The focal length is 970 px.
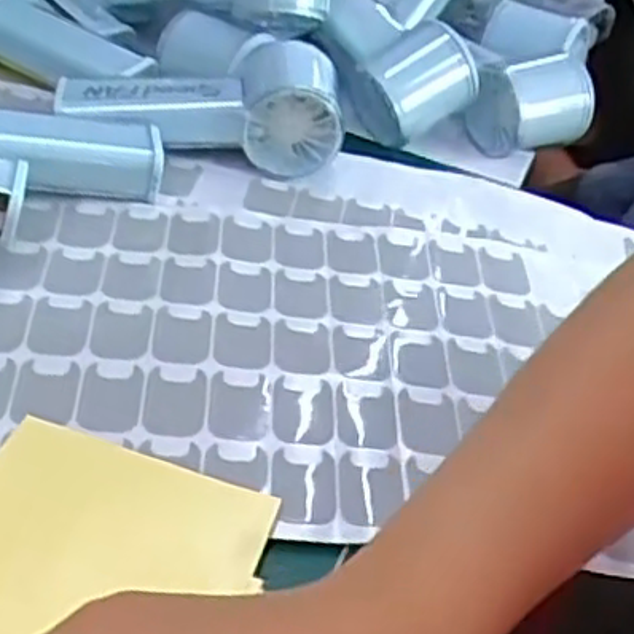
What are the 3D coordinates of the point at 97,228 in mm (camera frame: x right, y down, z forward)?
(-108, -44, 474)

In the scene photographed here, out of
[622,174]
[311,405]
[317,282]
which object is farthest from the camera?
[622,174]

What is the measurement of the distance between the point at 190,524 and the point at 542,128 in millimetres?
355

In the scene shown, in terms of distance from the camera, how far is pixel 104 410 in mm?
392

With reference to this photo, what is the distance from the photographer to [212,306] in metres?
0.436

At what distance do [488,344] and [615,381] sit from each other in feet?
0.411

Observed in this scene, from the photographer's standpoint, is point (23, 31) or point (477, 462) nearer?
point (477, 462)

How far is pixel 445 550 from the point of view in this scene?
0.286m

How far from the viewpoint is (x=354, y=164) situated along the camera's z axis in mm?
568

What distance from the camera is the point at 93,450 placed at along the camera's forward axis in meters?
0.366

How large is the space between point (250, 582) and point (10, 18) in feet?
1.296

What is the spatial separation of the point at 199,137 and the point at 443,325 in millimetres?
174

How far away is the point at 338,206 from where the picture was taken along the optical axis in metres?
0.529

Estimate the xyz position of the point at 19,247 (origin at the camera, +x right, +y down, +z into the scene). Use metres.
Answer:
(-0.140, -0.033, 0.451)

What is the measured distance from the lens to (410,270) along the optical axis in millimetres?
481

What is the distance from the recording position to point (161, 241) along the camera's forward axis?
1.548 ft

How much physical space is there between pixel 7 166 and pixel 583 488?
0.912ft

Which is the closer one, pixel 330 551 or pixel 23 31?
pixel 330 551

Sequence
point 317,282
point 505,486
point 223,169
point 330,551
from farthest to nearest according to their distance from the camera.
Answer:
point 223,169 → point 317,282 → point 330,551 → point 505,486

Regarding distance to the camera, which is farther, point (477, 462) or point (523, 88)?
point (523, 88)

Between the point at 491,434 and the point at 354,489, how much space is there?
79 mm

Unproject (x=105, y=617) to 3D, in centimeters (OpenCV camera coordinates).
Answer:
(-5.5, 7.8, 24.8)

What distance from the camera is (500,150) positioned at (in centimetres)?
59.1
